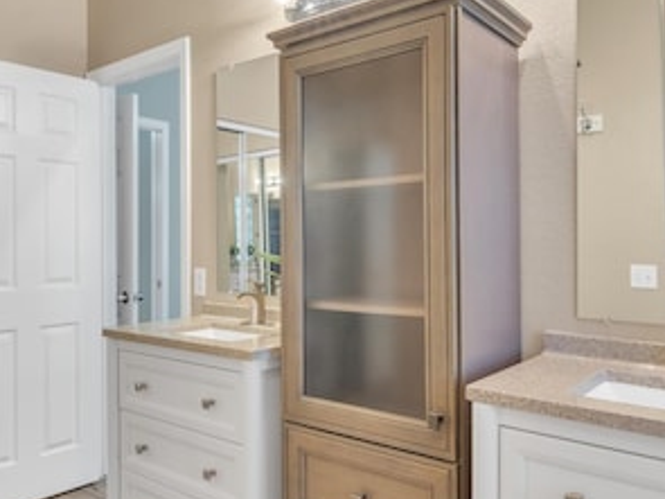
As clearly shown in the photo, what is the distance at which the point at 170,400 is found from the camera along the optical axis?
1.99 m

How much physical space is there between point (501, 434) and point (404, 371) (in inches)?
12.5

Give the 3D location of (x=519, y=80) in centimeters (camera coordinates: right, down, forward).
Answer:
(54, -49, 183)

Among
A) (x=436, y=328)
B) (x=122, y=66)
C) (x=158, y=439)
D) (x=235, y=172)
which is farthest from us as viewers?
(x=122, y=66)

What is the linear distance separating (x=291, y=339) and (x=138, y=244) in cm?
220

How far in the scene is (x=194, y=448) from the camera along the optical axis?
1.93 metres

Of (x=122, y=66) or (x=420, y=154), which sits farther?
(x=122, y=66)

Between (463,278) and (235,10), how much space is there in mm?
1716

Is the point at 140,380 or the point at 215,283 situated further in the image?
the point at 215,283

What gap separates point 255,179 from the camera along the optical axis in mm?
2476

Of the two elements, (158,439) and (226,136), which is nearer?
(158,439)

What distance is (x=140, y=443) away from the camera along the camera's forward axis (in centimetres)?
210

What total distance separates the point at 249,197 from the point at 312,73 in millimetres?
874

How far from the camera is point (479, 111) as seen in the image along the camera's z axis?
5.17ft

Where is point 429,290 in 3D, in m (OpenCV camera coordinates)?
(0.23, 0.10, 1.51)

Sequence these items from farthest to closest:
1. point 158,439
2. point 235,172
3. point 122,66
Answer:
point 122,66, point 235,172, point 158,439

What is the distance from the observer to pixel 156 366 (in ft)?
6.66

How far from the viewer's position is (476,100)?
156 cm

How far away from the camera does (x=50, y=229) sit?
2933mm

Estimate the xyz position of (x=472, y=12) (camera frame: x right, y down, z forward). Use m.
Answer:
(0.34, -0.58, 1.54)

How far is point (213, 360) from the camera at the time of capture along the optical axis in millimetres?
1863

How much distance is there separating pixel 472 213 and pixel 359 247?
1.15ft

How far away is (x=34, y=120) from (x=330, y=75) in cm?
183
